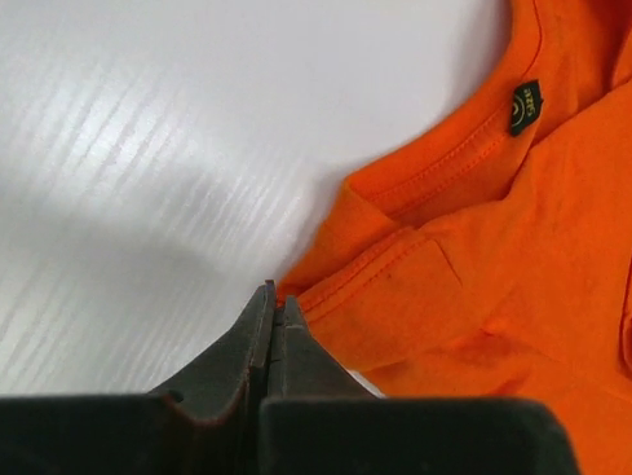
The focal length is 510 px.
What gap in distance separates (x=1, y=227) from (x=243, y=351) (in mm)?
115

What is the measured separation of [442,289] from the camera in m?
0.192

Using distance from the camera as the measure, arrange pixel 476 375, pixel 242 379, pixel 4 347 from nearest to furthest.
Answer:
pixel 242 379
pixel 4 347
pixel 476 375

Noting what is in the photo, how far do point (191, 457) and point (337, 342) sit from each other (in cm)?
14.1

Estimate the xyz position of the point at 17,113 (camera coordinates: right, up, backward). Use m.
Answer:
(-0.099, 0.041, -0.164)

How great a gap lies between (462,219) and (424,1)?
89 millimetres

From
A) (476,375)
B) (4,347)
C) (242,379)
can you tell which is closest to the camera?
(242,379)

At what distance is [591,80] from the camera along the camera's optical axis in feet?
0.735

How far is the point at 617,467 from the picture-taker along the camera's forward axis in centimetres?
24.2

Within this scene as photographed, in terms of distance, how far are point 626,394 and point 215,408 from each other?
236 mm

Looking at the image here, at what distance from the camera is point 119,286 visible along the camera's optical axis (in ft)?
0.581

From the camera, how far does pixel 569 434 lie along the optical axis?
231 millimetres

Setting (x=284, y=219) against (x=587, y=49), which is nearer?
(x=284, y=219)

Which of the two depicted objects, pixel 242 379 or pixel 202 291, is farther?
pixel 202 291

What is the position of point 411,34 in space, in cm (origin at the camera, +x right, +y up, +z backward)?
(3.8, 8.1, -20.4)

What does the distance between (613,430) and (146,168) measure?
0.786ft

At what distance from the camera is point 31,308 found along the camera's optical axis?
0.169 meters

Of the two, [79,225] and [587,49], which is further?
[587,49]

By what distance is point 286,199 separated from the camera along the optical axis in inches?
7.59

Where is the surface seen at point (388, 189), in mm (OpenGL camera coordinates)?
(27, 18, -191)

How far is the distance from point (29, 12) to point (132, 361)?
124 mm

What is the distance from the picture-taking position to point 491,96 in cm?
19.5

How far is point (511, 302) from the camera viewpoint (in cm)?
21.3
